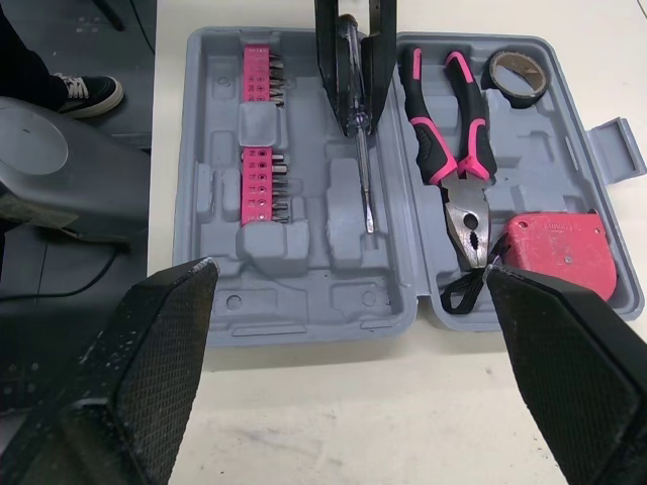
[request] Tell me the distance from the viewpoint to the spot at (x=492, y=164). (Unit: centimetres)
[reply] The camera is 23.1 centimetres from the spot at (x=492, y=164).
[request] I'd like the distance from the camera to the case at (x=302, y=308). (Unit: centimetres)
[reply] Its depth is about 20.5 centimetres.
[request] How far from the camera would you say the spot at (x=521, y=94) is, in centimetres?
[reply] Somewhere near 25.7 centimetres.
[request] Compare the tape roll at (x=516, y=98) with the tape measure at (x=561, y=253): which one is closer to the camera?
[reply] The tape measure is nearer the lens.
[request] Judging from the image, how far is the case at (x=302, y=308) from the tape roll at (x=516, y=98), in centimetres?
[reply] approx 19.4 centimetres
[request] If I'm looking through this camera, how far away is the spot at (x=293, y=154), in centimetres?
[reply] It's 23.4 centimetres away.
